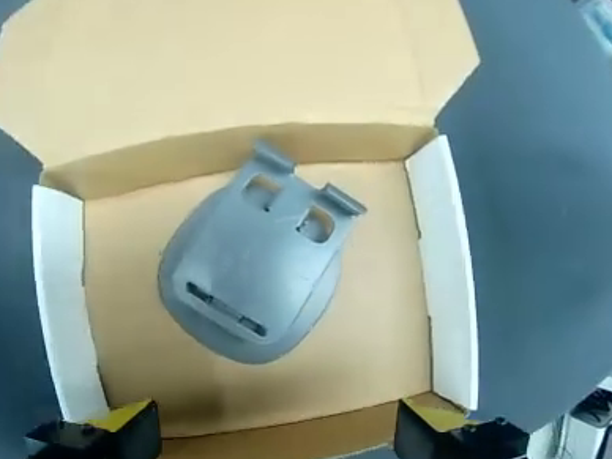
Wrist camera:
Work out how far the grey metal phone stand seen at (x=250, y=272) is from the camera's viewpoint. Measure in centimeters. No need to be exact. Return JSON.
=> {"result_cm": 16}
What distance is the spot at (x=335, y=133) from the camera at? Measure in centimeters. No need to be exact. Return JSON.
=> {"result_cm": 16}
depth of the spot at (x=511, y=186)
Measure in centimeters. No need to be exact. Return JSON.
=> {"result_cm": 21}
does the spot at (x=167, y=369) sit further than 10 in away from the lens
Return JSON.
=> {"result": false}
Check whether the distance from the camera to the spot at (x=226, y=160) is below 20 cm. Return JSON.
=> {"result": true}
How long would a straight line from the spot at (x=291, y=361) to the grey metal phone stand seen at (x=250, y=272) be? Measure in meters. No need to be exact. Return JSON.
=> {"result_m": 0.05}
